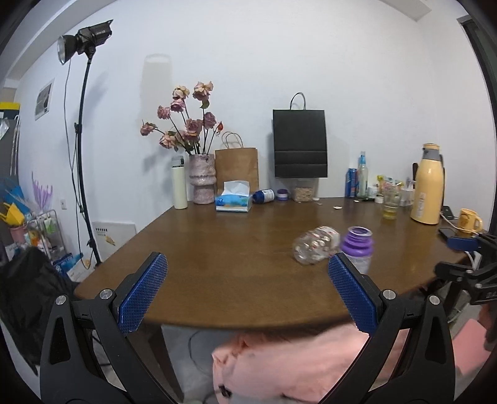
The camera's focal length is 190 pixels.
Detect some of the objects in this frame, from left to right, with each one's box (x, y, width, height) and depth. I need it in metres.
white tumbler bottle: [171, 157, 17, 52], 0.833 m
marbled pink vase: [189, 154, 27, 50], 0.875 m
brown paper bag: [215, 132, 44, 61], 0.931 m
blue tissue pack: [215, 194, 37, 18], 0.775 m
clear plastic bottle: [293, 226, 47, 38], 0.369 m
purple plastic jar: [341, 226, 32, 48], 0.276 m
blue drink can: [345, 168, 13, 30], 0.957 m
clear plastic bottle: [357, 151, 11, 46], 0.945 m

